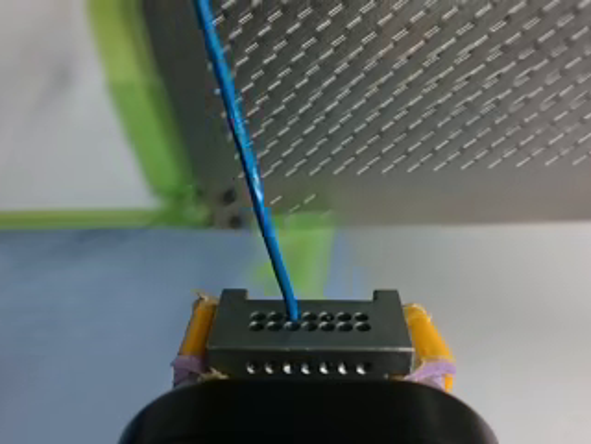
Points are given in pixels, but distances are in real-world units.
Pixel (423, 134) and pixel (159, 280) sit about 0.378 m from each other.
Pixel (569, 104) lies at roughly 0.386 m from the camera.
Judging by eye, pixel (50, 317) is 0.667 m from the camera.
